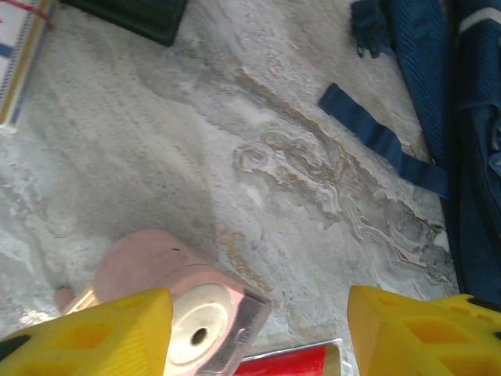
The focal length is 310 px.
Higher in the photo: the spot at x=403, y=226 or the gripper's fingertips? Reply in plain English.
In the photo, the spot at x=403, y=226 appears higher than the gripper's fingertips.
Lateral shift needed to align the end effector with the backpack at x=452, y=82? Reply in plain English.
Estimate: 18.0 centimeters to the right.
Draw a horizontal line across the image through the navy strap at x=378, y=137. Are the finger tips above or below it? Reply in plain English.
In the image, the finger tips are below the navy strap at x=378, y=137.
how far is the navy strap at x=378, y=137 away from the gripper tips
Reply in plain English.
My estimate: 21.6 centimeters.
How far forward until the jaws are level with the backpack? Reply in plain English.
22.5 centimeters.
